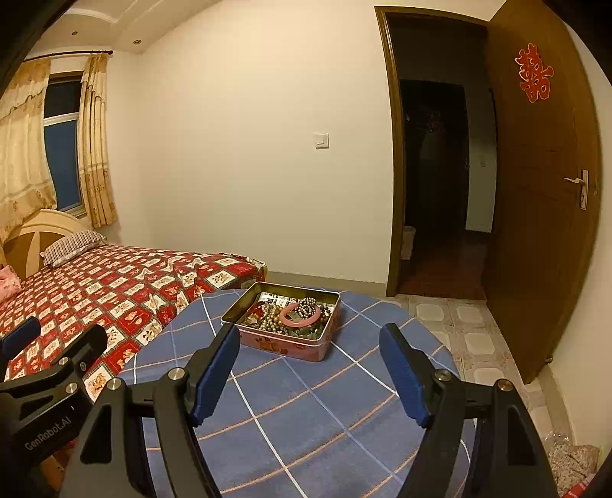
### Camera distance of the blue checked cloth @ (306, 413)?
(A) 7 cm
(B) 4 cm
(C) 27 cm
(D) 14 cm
C

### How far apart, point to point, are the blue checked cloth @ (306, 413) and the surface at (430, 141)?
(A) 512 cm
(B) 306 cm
B

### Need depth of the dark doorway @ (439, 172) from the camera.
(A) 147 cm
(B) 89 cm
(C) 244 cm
C

